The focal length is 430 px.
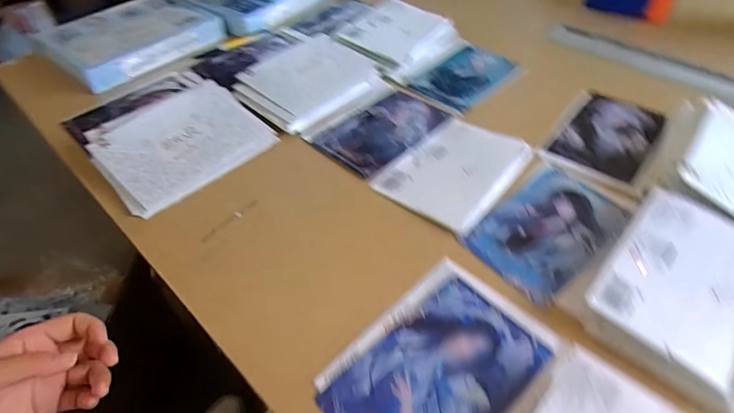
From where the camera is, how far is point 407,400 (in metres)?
0.340

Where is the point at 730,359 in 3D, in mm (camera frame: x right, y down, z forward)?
(285, 120, 337)

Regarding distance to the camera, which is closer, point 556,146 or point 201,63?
point 556,146

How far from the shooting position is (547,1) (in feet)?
3.152

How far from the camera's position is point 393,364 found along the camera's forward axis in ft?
1.180

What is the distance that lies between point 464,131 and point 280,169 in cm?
24.3

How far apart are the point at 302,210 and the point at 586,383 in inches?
12.77

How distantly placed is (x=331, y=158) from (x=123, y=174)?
249 millimetres

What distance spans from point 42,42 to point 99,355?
65.9cm

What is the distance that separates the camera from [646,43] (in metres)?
0.812

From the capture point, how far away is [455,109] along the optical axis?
2.008 feet

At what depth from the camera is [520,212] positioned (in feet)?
1.560

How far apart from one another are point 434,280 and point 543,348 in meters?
0.110

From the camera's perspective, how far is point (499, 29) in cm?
102.0

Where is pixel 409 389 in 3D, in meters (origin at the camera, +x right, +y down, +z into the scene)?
(0.034, 0.147, 0.346)

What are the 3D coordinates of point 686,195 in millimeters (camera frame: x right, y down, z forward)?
(330, -12, 445)

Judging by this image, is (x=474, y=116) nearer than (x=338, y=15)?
Yes

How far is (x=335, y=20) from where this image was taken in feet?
2.895

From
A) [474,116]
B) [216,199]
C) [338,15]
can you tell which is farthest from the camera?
[338,15]

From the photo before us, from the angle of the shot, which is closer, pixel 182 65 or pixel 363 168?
pixel 363 168

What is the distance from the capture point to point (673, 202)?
439 mm

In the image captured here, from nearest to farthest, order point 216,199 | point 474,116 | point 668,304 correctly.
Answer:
1. point 668,304
2. point 216,199
3. point 474,116

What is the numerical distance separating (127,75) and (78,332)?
0.523m
